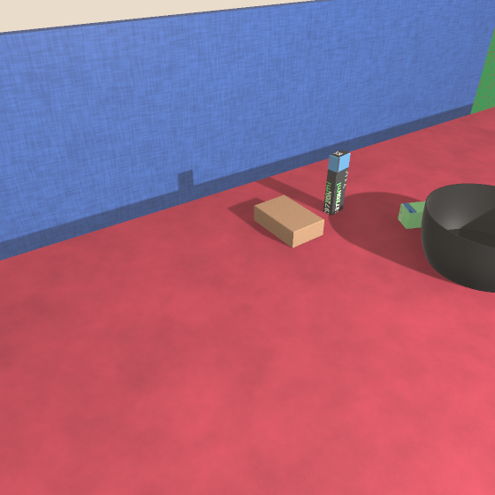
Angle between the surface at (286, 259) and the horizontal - 0°
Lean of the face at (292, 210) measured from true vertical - 90°
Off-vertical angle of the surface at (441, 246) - 5°
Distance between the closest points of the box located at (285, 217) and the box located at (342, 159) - 41 millimeters
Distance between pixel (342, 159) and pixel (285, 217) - 107 millimeters
